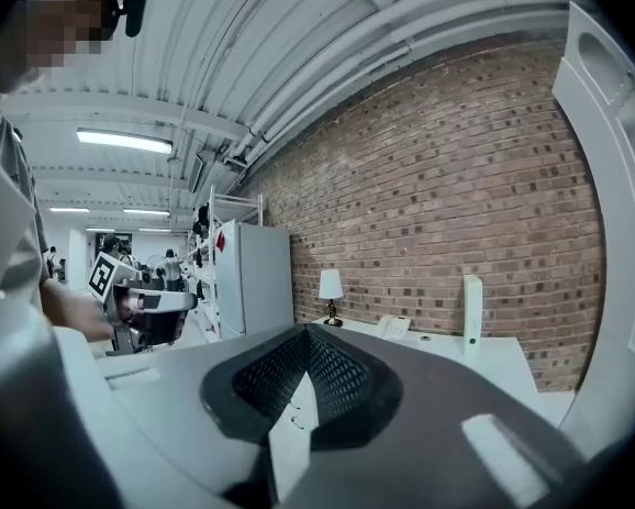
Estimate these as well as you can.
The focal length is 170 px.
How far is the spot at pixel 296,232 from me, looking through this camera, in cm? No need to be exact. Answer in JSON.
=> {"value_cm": 158}
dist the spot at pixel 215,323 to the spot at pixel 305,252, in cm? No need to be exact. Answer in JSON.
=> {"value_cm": 112}
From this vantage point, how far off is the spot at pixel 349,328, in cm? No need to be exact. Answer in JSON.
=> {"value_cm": 104}
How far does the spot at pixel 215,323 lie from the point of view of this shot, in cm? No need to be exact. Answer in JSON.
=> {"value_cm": 139}
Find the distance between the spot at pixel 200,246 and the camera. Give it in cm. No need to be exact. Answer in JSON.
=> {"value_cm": 183}
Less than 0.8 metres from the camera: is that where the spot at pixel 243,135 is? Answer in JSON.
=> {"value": false}
